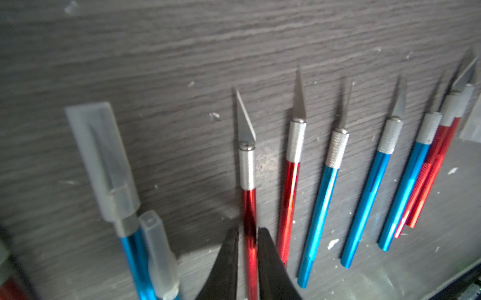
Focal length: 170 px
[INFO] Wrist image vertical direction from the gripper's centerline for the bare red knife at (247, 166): up
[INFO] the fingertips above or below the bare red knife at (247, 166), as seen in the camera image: below
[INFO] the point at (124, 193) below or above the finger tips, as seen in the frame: above
